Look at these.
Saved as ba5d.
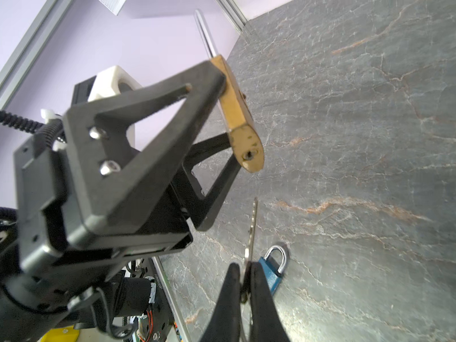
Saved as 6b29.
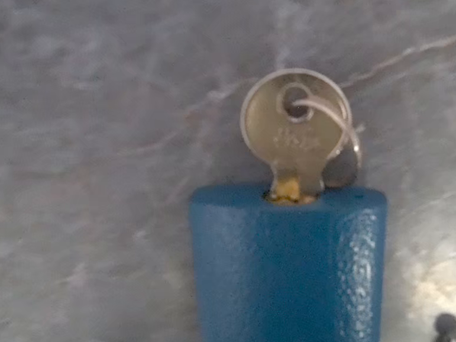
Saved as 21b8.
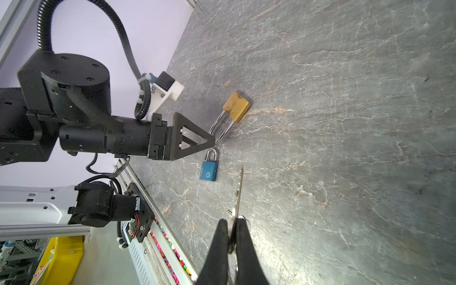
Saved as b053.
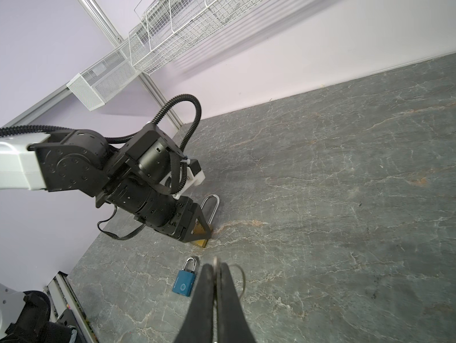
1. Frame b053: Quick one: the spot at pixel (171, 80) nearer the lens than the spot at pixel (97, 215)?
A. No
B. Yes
A
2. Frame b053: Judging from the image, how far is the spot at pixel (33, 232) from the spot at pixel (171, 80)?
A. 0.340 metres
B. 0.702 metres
B
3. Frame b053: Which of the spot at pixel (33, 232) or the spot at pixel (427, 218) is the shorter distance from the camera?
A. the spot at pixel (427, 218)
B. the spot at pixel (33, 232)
A
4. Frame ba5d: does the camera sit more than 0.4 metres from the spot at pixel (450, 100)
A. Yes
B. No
B
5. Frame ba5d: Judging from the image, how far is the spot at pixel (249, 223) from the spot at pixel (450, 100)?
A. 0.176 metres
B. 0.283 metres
B
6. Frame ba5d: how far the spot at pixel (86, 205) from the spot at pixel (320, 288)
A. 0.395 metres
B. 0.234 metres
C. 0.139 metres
B
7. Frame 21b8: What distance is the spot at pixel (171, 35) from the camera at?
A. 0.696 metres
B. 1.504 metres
A
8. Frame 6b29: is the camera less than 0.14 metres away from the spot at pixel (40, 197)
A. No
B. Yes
B
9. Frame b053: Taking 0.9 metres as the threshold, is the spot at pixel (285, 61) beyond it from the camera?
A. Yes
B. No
B
